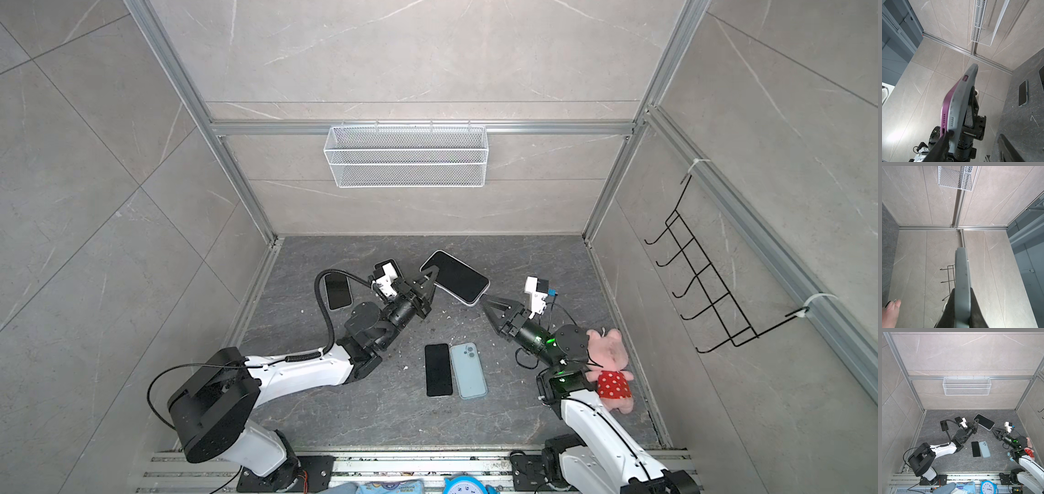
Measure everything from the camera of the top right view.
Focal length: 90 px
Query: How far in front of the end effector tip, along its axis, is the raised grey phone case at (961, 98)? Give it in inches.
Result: Still 0.4 inches.
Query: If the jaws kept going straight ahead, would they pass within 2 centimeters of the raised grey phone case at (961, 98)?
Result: no
